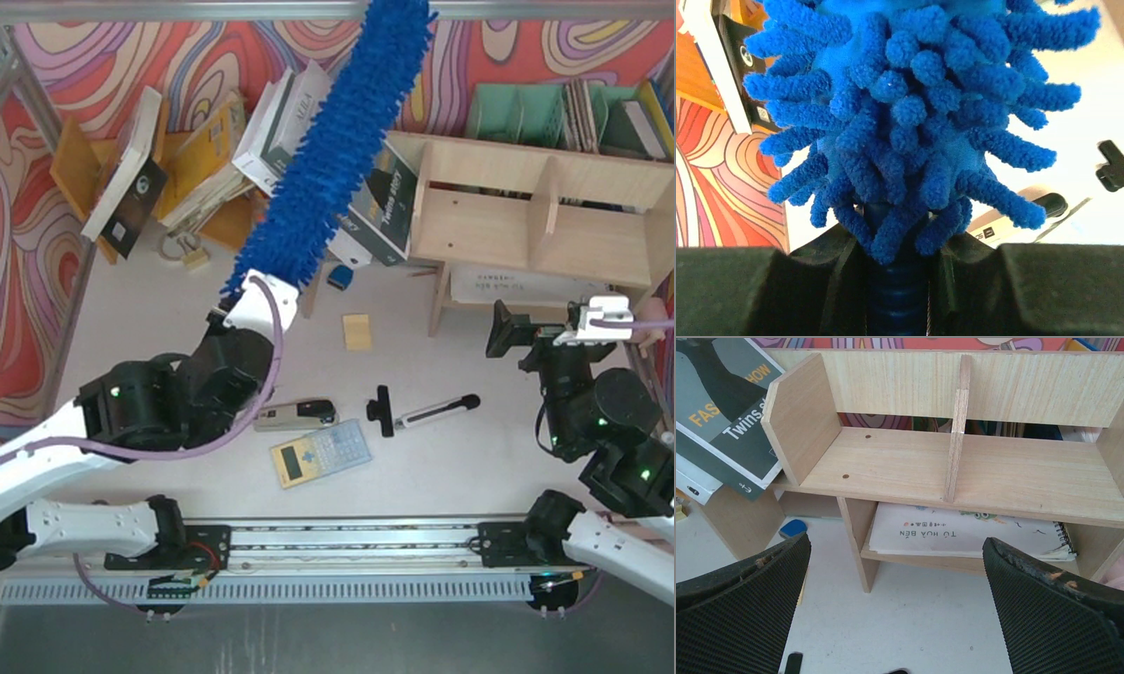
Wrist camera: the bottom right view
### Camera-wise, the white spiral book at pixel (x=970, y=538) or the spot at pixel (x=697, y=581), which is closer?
the spot at pixel (x=697, y=581)

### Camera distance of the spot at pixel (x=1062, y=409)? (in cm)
33.9 centimetres

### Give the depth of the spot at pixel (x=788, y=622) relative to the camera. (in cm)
12.3 centimetres

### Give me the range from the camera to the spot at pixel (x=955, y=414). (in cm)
24.8 centimetres

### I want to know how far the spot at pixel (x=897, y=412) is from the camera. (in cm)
39.2 centimetres

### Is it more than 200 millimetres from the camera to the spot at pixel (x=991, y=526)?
yes

